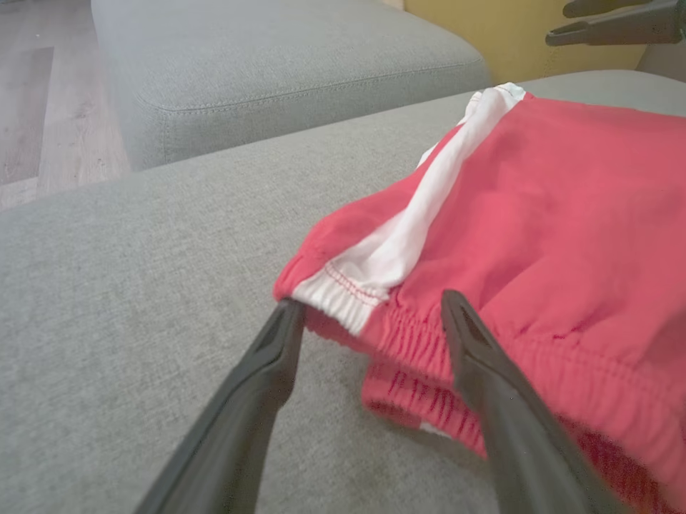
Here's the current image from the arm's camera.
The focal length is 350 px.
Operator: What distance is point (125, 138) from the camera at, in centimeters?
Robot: About 49.4 cm from the camera.
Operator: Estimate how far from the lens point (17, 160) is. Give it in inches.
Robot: Estimated at 37.9 in.
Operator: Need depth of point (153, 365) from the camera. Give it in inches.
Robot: Point (153, 365) sits about 5.1 in away.
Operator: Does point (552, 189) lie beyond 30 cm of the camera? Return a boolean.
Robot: False
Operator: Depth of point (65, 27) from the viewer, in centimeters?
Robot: Point (65, 27) sits about 189.3 cm away.
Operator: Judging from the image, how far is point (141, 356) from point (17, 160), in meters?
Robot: They're about 1.180 m apart.
